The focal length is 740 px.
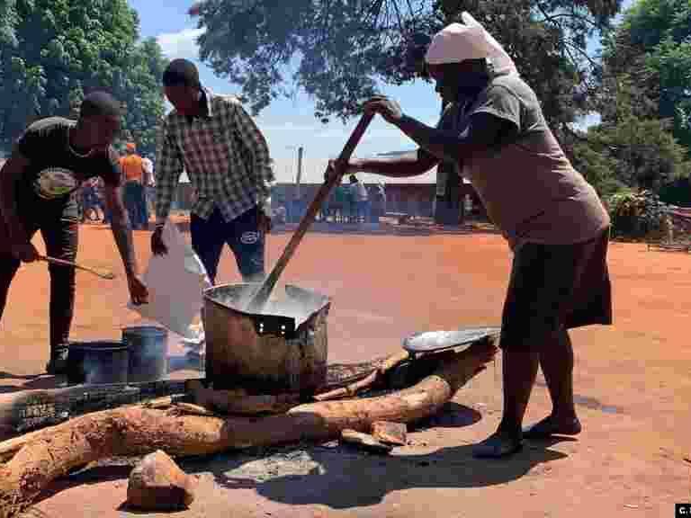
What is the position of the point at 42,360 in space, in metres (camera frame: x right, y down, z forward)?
(-2.03, 0.68, 4.87)

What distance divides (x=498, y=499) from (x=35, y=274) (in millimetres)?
7684

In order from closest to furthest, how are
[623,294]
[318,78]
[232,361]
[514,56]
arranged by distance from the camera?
[232,361]
[623,294]
[514,56]
[318,78]

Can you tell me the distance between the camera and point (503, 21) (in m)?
21.9

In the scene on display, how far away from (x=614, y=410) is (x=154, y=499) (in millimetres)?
2726

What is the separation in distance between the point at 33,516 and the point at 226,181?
2635 millimetres

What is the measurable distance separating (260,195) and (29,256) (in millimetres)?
1471

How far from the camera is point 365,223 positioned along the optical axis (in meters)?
26.2

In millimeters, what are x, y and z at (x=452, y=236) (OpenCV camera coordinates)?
(2808, -607, 19884)

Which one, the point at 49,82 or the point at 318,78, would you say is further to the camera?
the point at 49,82

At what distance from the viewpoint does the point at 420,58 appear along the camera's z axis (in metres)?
18.1

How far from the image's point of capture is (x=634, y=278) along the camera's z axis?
443 inches

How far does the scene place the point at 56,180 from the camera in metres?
4.17

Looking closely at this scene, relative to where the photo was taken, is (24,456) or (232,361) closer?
(24,456)

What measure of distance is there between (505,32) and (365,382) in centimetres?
2001

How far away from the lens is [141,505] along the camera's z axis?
8.82 ft

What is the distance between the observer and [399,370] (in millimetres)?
4057

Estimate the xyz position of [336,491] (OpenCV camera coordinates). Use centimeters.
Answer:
(-3, 92, 293)

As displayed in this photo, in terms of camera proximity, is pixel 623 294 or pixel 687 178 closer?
pixel 623 294

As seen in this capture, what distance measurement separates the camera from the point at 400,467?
10.6ft

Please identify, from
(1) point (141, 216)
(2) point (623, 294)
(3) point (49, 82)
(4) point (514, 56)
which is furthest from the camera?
(3) point (49, 82)

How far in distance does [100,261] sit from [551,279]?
8.79 meters

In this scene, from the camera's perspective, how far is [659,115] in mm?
35758
